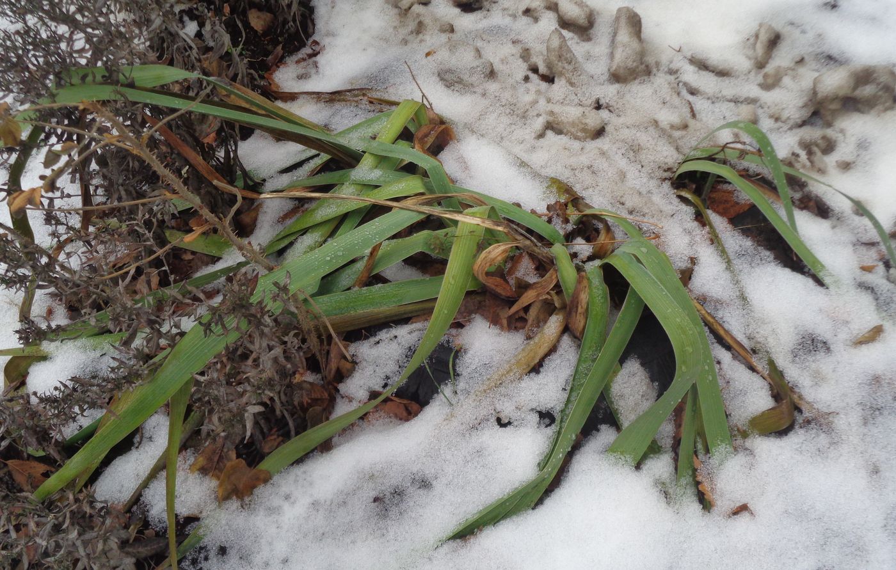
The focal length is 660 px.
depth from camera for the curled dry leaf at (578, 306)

I'd say 52.3 cm.

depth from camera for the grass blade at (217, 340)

I'd say 45.8 cm.

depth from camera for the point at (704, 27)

I'd say 70.3 cm.

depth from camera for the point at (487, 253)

I'd say 50.9 cm.

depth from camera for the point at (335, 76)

I'd say 72.2 cm.

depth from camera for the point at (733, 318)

I'd say 54.5 cm.

